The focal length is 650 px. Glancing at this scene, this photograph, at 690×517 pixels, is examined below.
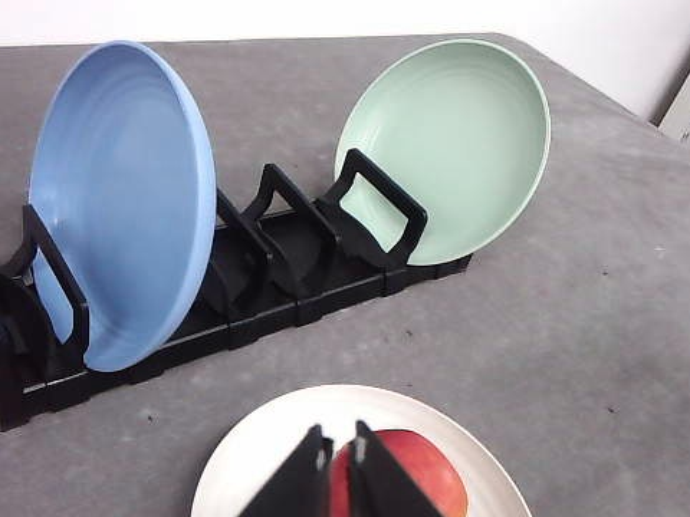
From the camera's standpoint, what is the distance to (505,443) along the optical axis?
46.6 centimetres

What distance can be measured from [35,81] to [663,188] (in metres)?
0.743

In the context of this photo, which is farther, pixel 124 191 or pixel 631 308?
pixel 631 308

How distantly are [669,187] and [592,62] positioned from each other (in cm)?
65.5

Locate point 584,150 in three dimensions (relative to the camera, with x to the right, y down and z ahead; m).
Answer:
(0.314, -0.142, 0.869)

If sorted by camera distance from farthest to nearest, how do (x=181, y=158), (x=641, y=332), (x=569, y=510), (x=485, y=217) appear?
(x=641, y=332)
(x=485, y=217)
(x=569, y=510)
(x=181, y=158)

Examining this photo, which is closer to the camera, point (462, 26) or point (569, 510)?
point (569, 510)

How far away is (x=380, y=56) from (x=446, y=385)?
607 millimetres

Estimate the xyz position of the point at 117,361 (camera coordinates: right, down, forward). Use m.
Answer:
(-0.137, 0.062, 0.391)

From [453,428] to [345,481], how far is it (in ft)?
1.125

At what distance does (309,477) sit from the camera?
0.099m

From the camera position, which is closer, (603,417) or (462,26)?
(603,417)

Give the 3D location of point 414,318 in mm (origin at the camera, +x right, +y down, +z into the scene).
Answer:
(58, 50, 545)

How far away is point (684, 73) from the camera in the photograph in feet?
5.387

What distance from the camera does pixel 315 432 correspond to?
12.5 cm

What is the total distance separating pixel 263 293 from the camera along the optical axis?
0.468 metres

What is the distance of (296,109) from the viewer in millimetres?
777

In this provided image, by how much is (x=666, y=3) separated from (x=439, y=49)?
1.078 m

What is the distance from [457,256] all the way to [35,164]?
325mm

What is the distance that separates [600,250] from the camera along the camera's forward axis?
2.267 feet

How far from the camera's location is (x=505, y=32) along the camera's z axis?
1193mm

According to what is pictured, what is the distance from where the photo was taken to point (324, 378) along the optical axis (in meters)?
0.474

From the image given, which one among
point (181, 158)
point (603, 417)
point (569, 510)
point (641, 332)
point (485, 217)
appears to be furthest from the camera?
point (641, 332)
